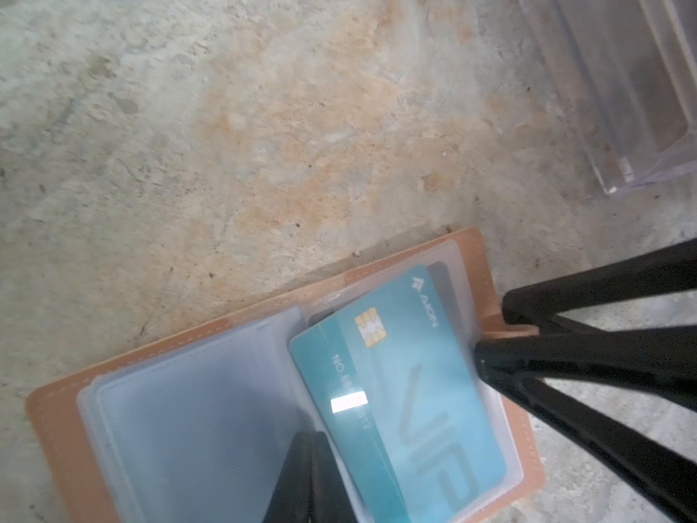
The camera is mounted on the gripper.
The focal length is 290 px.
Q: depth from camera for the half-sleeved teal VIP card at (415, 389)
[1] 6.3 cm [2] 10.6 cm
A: [2]
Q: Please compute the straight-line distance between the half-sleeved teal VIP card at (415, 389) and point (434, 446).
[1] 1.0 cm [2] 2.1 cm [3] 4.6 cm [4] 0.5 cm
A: [2]
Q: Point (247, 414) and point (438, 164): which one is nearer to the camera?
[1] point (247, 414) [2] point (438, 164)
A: [1]
